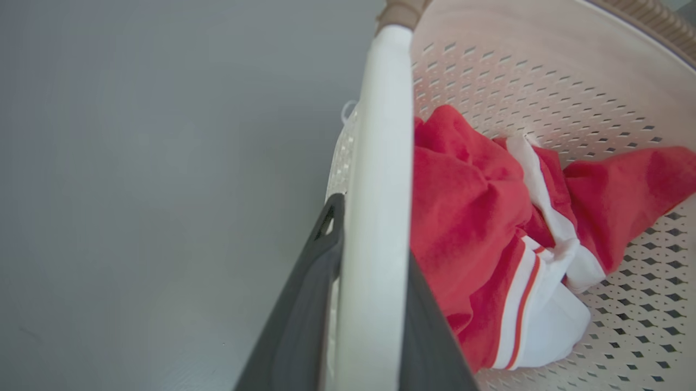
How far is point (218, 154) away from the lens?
8.77 inches

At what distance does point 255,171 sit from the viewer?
0.227m

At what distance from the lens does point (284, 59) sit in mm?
240

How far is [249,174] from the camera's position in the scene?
0.741 feet

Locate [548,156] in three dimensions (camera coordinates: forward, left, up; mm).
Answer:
(230, -178, 27)

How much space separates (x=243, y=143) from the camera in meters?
0.228

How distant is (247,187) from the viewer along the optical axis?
224 mm

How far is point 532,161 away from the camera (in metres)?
0.216

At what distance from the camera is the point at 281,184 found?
0.229 meters

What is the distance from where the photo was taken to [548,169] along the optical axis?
0.227 metres
